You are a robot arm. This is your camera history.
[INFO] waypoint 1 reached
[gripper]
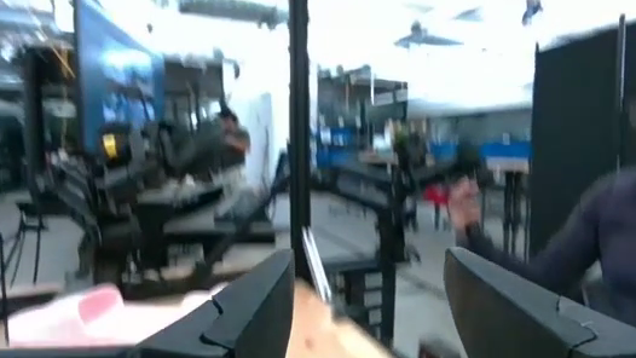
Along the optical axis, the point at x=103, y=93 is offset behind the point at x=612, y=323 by 109.8cm.
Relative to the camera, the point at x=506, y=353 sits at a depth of 7.3cm.
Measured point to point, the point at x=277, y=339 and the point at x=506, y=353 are 4.7cm apart.
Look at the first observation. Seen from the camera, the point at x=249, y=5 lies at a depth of 452.2cm.
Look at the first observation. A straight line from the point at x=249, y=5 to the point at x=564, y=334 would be 495.5cm long.
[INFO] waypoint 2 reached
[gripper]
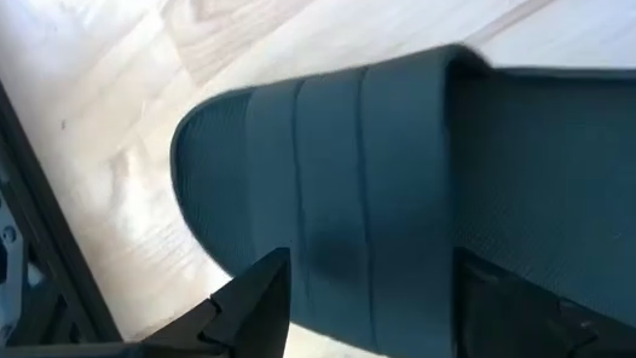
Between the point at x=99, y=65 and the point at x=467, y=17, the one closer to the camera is the point at x=467, y=17.
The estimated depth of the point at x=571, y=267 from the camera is 12.6cm.
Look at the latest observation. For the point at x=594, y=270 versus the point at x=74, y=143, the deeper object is the point at x=74, y=143.
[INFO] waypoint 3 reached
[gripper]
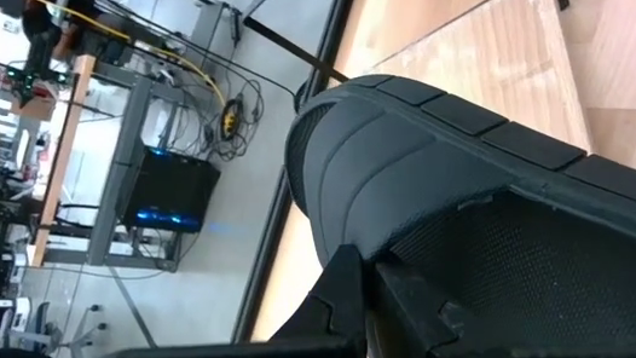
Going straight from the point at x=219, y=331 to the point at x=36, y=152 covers 161.9cm.
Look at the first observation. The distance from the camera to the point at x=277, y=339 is 8.7cm.
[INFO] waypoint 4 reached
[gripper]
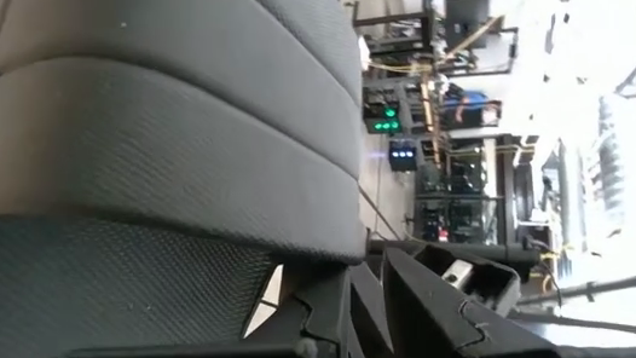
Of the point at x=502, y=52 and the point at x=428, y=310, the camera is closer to the point at x=428, y=310.
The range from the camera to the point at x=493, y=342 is 5.5cm.
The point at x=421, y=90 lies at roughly 474.3cm from the camera.
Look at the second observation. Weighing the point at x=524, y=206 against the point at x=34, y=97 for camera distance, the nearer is the point at x=524, y=206.
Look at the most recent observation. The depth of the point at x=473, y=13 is 390.6cm.
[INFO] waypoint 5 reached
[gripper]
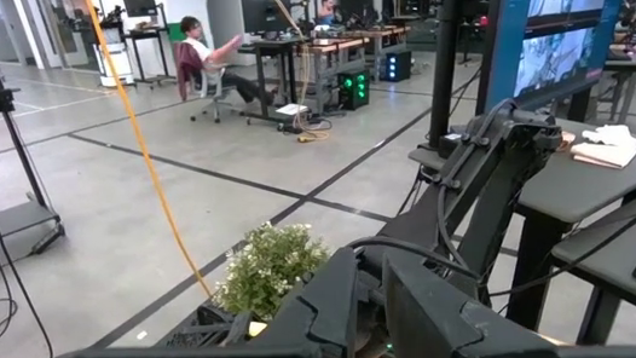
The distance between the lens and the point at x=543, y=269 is 80.3cm.
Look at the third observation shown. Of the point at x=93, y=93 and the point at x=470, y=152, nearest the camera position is the point at x=470, y=152.
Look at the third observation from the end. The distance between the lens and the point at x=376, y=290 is 8.7cm.
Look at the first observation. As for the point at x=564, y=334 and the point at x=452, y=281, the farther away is the point at x=452, y=281.
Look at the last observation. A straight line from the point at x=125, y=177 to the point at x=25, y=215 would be 87.9cm long.
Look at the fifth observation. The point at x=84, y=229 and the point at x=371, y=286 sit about 295.2cm from each other.
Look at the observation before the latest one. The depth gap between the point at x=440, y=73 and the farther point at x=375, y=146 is 91.0cm.
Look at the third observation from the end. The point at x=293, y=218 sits 51.2cm from the camera.
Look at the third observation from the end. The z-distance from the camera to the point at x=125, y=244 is 270.0cm.
